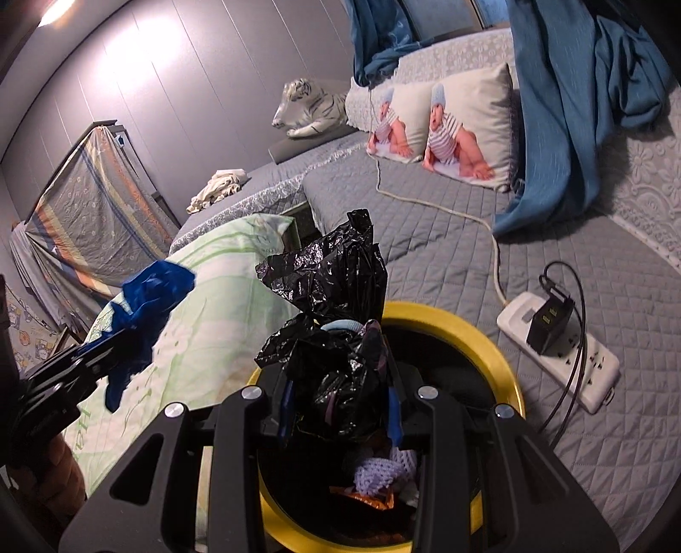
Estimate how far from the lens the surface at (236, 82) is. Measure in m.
Around 1.649 m.

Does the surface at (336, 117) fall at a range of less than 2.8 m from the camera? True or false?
True.

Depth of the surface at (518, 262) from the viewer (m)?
Around 0.389 m.

